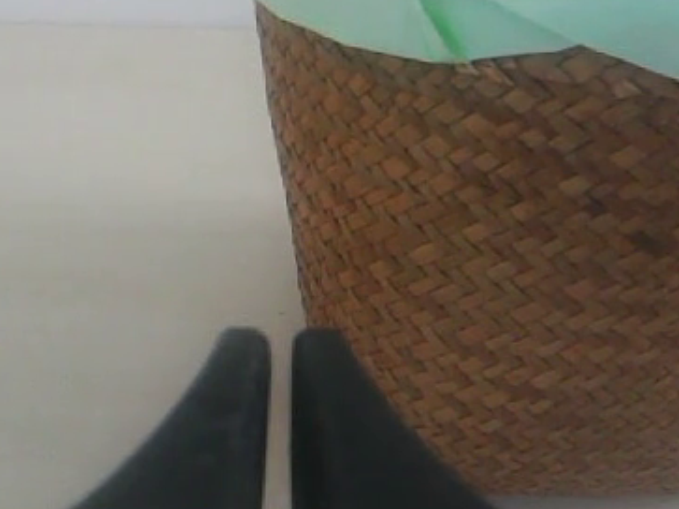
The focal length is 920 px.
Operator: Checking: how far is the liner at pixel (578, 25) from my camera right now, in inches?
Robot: ~8 in
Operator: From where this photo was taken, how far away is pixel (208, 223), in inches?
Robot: ~19 in
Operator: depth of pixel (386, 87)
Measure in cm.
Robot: ~24 cm
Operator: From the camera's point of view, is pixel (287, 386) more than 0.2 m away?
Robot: no
